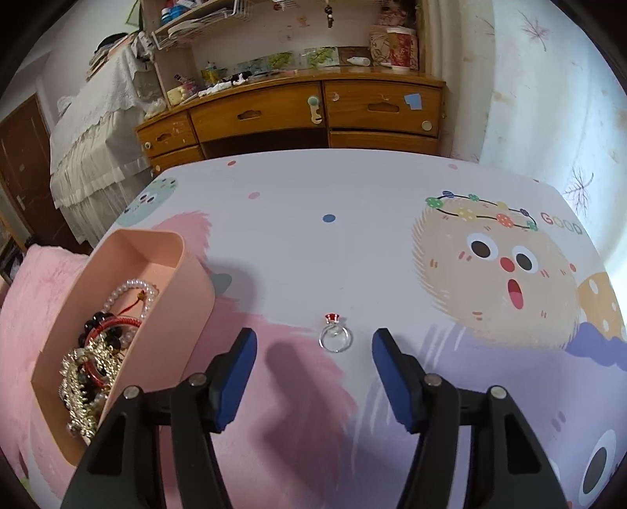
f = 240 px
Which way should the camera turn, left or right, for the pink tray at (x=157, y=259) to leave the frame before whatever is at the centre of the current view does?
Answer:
right
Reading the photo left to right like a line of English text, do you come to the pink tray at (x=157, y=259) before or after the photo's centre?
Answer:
before
